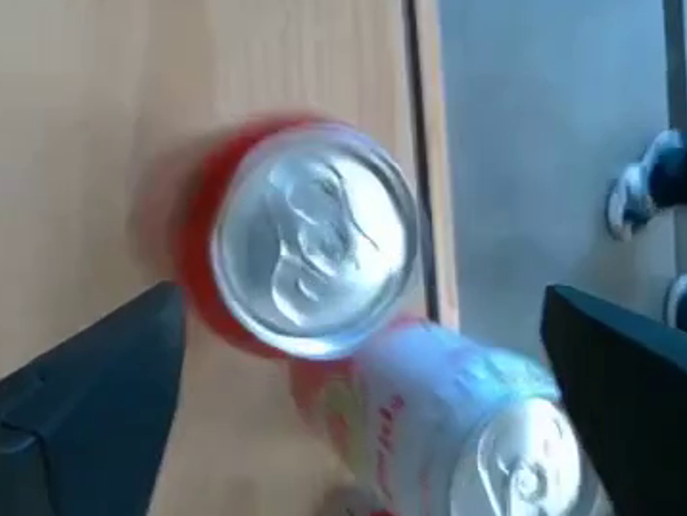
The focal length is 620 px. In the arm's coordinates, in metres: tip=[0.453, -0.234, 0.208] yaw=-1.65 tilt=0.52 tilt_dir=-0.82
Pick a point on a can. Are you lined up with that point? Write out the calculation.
Can: pixel (298, 233)
Where the gripper would land: (252, 268)
Error right in the image ≈ 0.014 m
Error up in the image ≈ 0.010 m
Image right, in the arm's axes = (cos(yaw), sin(yaw)) = (cos(-1.65), sin(-1.65)) = (-0.079, -0.997)
Image up, in the arm's axes = (-sin(yaw), cos(yaw)) = (0.997, -0.079)
Move = error right · image right + error up · image up = 0.014 · (-0.079, -0.997) + 0.010 · (0.997, -0.079) = (0.009, -0.015) m
Goal = tip + move = (0.453, -0.234) + (0.009, -0.015) = (0.462, -0.249) m
Length of the move = √(0.009² + (-0.015)²) = 0.017 m
Lined up (within 0.02 m)? 0.017 < 0.02, so yes
